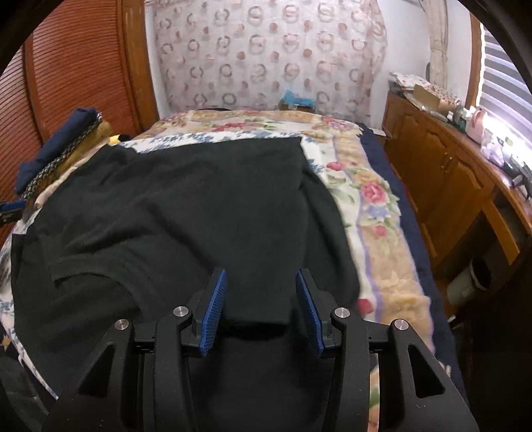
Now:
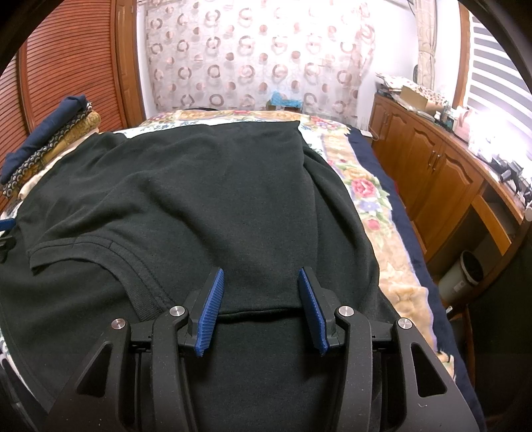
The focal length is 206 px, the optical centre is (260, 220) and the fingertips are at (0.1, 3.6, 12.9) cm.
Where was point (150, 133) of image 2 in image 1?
[158, 152]
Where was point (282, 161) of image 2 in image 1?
[280, 181]
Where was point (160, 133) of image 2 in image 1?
[167, 152]
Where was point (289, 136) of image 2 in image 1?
[289, 155]
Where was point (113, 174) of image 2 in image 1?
[125, 192]
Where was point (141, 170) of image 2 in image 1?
[150, 191]
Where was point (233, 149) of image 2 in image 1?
[235, 169]
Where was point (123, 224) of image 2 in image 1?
[135, 244]
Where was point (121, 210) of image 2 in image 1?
[133, 231]
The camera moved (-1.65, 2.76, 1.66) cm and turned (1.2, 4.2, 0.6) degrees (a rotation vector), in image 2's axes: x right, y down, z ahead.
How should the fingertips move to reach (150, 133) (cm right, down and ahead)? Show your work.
Match in image 1: (158, 152)
Lens distortion: too large to triangulate
Estimated depth ≈ 23.6 cm
Right of the camera ≈ -15.2 cm
Down from the camera ≈ -12.0 cm
From the fingertips = (right, down, depth) − fingertips = (-15.2, -12.0, 23.6) − (0.1, 3.6, 12.9) = (-15.3, -15.6, 10.7) cm
If I closed now, would that point be between the fingertips? no
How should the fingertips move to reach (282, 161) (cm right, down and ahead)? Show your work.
Match in image 1: (280, 181)
Lens distortion: too large to triangulate
Estimated depth ≈ 20.1 cm
Right of the camera ≈ 2.2 cm
Down from the camera ≈ -6.0 cm
From the fingertips = (right, down, depth) − fingertips = (2.2, -6.0, 20.1) − (0.1, 3.6, 12.9) = (2.1, -9.6, 7.2) cm
If I closed now, would that point be between the fingertips? no
